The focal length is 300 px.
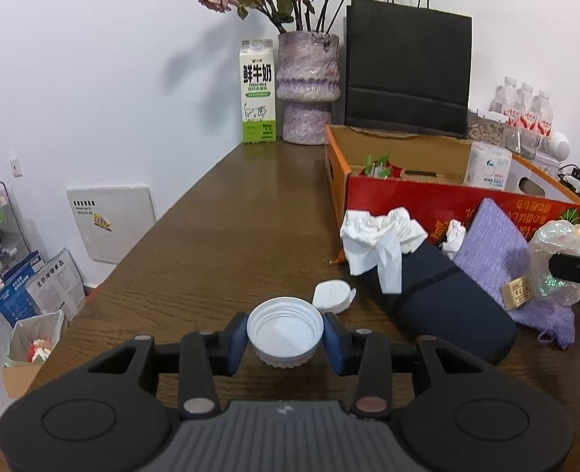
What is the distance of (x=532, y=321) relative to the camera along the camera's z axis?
171mm

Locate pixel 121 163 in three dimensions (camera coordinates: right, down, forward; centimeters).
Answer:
(-54.2, -23.7, 82.5)

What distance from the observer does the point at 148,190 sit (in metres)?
0.857

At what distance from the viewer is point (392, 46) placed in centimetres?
47.3

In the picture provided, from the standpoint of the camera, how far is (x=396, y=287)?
17.1 centimetres

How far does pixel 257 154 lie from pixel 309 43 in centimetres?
24.6

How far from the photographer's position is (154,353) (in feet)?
0.284

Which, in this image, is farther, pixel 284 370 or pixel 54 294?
pixel 54 294

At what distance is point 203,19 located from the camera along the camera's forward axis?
1.886 ft

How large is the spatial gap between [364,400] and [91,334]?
21.2cm

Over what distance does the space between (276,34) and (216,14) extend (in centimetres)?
16.8

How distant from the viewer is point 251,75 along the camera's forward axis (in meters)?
0.554

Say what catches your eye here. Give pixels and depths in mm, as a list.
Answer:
- wooden table (218, 239): 294 mm
- navy case (439, 298): 177 mm
- small white flip lid (332, 296): 205 mm
- white screw cap (285, 336): 135 mm
- crumpled tissue (380, 239): 194 mm

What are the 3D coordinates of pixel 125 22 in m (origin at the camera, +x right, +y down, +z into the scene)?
(-0.465, -0.616, 0.579)

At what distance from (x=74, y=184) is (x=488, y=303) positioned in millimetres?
1223

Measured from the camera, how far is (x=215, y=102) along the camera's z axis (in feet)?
2.273

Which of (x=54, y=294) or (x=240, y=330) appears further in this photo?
(x=54, y=294)

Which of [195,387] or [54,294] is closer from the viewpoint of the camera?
[195,387]
